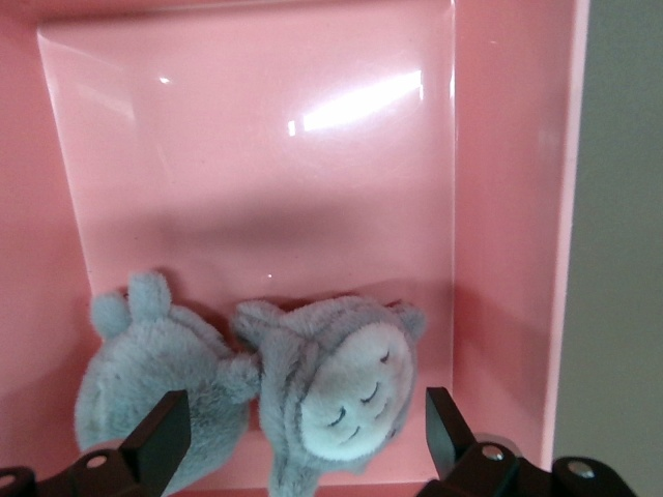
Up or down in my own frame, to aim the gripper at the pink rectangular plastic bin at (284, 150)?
up

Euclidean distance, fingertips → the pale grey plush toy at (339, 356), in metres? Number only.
0.030

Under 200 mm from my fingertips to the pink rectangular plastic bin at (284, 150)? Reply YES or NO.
YES

